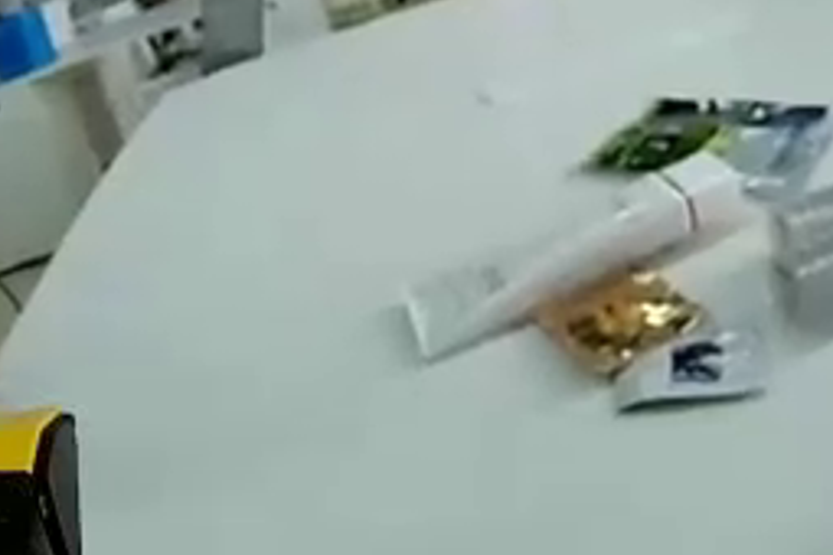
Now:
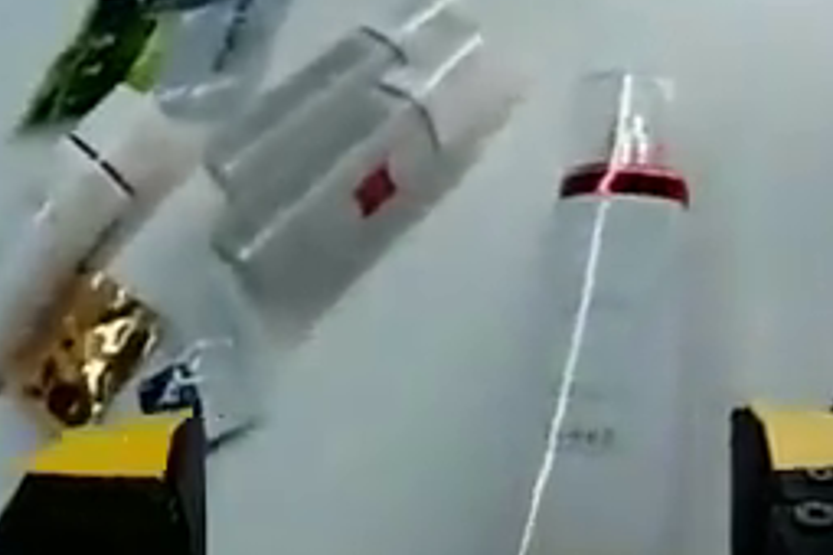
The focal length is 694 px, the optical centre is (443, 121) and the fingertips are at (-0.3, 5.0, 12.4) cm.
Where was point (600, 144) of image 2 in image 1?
out of view
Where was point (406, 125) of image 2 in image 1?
out of view
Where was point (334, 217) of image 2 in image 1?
out of view
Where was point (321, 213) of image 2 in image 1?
out of view
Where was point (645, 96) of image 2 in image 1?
out of view
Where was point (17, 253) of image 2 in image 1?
[595, 231]
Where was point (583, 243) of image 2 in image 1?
out of view
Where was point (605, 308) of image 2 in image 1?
out of view
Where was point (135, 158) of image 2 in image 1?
[703, 206]
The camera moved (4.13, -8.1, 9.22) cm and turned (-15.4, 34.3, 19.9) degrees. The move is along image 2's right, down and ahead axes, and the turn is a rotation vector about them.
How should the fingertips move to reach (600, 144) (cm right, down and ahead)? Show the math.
Match in image 1: out of view, so can't triangulate
Depth ≈ 19.6 cm
Right of the camera = (x - centre x) × depth / focal length = (600 - 443) × 19.6 / 694 = 4.4 cm
Down from the camera = (y - centre y) × depth / focal length = (144 - 121) × 19.6 / 694 = 0.6 cm
Offset = (right, down, depth) - fingertips = (4.4, 0.6, 19.6) - (-0.3, 5.0, 12.4) = (4.7, -4.4, 7.2) cm
Between the fingers? no
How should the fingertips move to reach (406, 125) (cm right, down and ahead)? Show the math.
Match in image 1: out of view, so can't triangulate
Depth ≈ 23.6 cm
Right of the camera = (x - centre x) × depth / focal length = (406 - 443) × 23.6 / 694 = -1.3 cm
Down from the camera = (y - centre y) × depth / focal length = (125 - 121) × 23.6 / 694 = 0.1 cm
Offset = (right, down, depth) - fingertips = (-1.3, 0.1, 23.6) - (-0.3, 5.0, 12.4) = (-1.0, -4.9, 11.2) cm
Between the fingers? no
